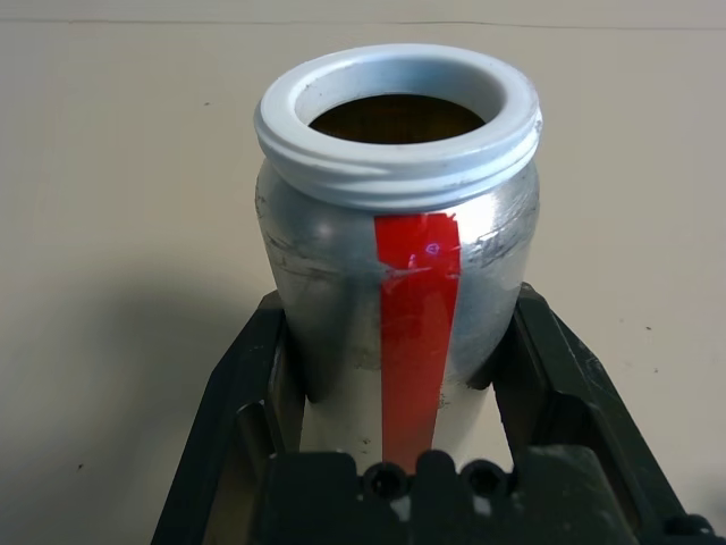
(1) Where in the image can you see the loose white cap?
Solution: There isn't a loose white cap in this view.
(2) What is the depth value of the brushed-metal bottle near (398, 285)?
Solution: 7.0 cm
